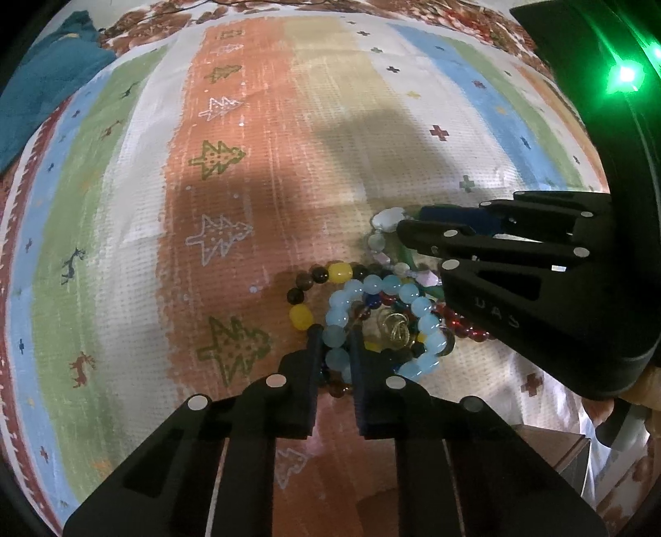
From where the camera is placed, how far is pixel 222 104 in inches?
6.95

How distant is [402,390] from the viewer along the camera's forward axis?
73 mm

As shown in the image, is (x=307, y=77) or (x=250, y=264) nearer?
(x=250, y=264)

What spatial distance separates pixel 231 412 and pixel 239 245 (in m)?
0.100

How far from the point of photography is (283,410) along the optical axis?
2.71 inches

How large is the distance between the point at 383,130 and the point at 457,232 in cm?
12.5

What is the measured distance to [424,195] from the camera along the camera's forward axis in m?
0.172

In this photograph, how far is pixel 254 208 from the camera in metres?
0.153

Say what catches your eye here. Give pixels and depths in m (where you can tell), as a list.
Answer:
- pale-blue bead bracelet (417, 308)
- striped blanket (256, 137): 0.169 m

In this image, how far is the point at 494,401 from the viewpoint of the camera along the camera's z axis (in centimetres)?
13.5

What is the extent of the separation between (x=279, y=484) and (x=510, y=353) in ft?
0.570

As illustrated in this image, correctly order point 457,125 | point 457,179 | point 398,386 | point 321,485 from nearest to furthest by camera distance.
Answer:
1. point 398,386
2. point 321,485
3. point 457,179
4. point 457,125

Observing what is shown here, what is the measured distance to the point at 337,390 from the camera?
125 mm

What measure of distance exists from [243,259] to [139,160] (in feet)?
0.468

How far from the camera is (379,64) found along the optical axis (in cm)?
22.1

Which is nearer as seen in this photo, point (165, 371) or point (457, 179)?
point (165, 371)

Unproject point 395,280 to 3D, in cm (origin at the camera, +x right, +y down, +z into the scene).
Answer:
(3.5, 0.4, 14.3)

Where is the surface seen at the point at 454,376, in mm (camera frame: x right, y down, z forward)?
(75, 66, 139)
